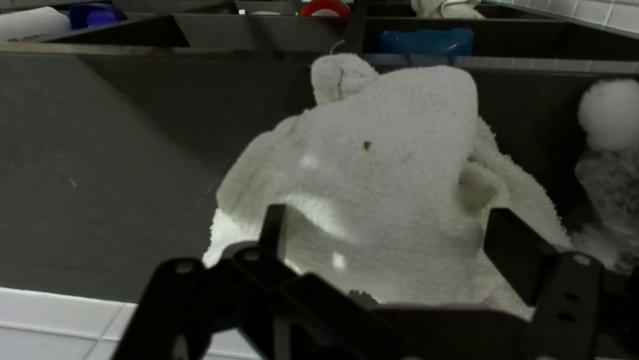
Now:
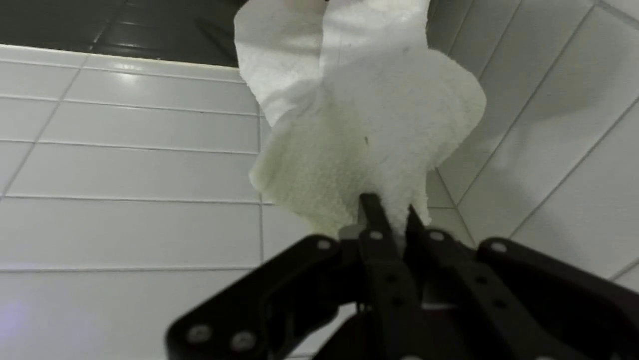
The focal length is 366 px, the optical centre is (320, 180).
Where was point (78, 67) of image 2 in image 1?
[101, 331]
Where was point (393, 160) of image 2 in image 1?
moved
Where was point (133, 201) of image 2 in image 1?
out of view
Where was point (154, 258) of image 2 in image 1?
out of view
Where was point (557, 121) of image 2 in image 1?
out of view
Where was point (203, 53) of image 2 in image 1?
hidden
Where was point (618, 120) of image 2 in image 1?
out of view
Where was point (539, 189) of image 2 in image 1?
out of view
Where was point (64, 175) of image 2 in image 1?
out of view
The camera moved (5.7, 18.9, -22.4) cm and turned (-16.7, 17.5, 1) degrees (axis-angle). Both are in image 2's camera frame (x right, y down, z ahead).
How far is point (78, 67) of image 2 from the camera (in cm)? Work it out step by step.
Match in image 1: (101, 331)
Lens distortion: small
With the camera's turn undone = (101, 331) rotated by (16.7, -17.5, -1) degrees = (-57, 245)
Parallax in y = 245 − 67 = 178 px
Pixels from centre = 245 − 180 = 65 px
Depth = (focal length × move down − pixels from centre × move ahead) ÷ parallax = (366 × 18.9 − 65 × (-22.4)) ÷ 178 = (6917.4 − (-1456)) ÷ 178 = 8373.4 ÷ 178 = 47.0 cm
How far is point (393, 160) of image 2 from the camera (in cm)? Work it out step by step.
Match in image 1: it moved, so can't triangulate
Depth by eye ≈ 14.5 cm
